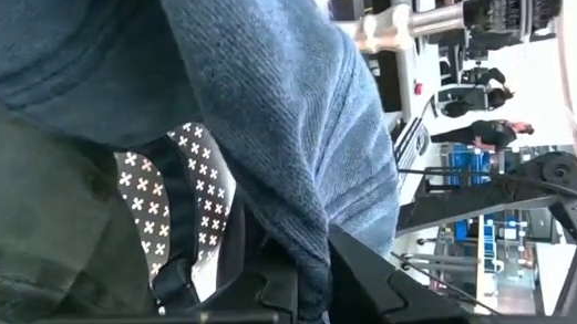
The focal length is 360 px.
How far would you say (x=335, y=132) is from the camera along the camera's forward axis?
109 millimetres

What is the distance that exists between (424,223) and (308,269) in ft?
1.587

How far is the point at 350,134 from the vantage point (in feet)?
0.379

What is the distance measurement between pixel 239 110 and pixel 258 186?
0.018m

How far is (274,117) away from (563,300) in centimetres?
50.3

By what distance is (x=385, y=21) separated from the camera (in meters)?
0.316

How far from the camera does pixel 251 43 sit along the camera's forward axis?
78mm

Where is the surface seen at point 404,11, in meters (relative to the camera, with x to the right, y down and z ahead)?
(0.097, -0.126, 0.308)

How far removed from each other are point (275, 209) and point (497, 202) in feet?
1.640

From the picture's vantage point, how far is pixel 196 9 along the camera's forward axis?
7.6cm

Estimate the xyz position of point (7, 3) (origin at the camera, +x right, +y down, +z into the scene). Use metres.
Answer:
(-0.066, -0.037, 0.082)

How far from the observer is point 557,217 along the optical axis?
18.17 inches

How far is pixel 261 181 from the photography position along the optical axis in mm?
81

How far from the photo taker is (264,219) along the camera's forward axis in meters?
0.082

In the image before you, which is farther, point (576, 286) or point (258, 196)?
point (576, 286)

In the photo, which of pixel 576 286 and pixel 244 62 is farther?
pixel 576 286

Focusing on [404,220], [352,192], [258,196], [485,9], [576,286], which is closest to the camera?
[258,196]

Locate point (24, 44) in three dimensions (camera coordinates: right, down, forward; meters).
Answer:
(-0.064, -0.029, 0.085)

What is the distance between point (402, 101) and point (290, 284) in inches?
33.63

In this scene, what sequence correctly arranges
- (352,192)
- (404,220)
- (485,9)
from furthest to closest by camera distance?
(404,220), (485,9), (352,192)

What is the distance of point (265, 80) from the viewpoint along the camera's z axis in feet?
0.256

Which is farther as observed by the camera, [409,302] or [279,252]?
[279,252]

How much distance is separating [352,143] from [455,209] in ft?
1.500
